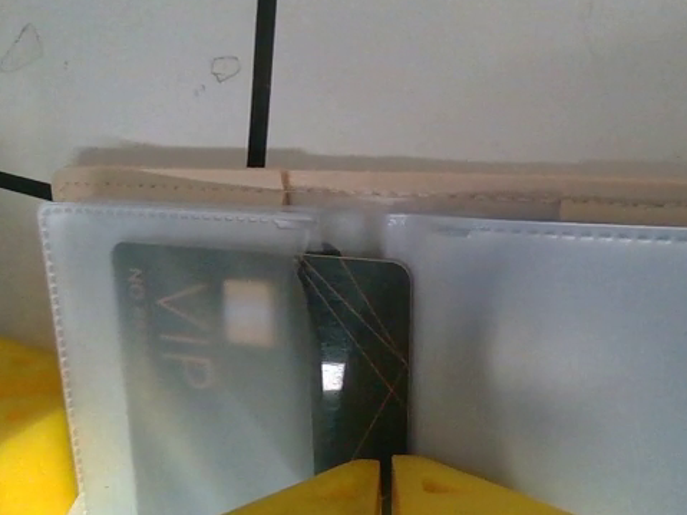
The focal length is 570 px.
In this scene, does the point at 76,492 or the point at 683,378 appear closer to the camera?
the point at 683,378

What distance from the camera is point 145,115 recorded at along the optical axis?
0.113 metres

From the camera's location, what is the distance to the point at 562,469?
78 mm

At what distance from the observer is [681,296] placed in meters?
0.070

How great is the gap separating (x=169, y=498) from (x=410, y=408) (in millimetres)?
61

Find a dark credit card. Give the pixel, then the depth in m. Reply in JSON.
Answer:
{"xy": [362, 346], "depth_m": 0.088}

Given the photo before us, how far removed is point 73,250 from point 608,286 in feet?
0.330

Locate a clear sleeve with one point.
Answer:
[187, 360]

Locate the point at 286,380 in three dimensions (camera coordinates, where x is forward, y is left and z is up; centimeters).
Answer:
(9.6, 1.0, -2.1)

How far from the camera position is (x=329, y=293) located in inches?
3.49

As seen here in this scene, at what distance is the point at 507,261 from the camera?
79mm

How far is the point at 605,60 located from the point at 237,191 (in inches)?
2.49

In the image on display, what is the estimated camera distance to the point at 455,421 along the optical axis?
0.085 meters

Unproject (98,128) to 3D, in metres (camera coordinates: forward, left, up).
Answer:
(0.120, 0.050, 0.026)

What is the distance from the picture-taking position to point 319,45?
0.301ft

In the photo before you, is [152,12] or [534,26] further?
[152,12]

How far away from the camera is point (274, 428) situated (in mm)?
99

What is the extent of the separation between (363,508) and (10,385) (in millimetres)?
89

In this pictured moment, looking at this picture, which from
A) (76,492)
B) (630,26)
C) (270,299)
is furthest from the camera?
(76,492)
